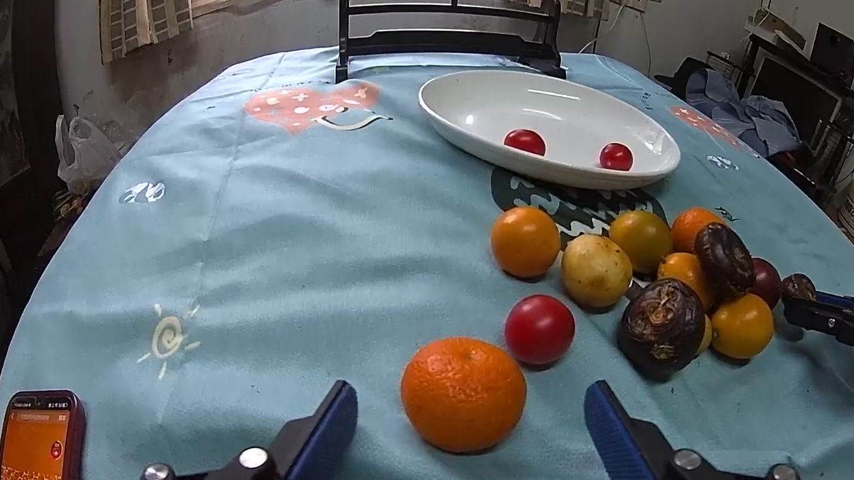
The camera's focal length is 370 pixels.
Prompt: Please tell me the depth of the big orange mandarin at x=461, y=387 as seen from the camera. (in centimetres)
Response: 11.6 cm

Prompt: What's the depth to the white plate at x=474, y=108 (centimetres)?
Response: 36.2 cm

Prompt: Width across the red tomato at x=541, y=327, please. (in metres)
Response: 0.031 m

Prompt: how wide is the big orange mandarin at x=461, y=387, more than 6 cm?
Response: No

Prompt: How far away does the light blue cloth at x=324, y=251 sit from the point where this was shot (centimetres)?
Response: 19.6 cm

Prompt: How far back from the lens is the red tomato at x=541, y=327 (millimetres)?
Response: 151 mm

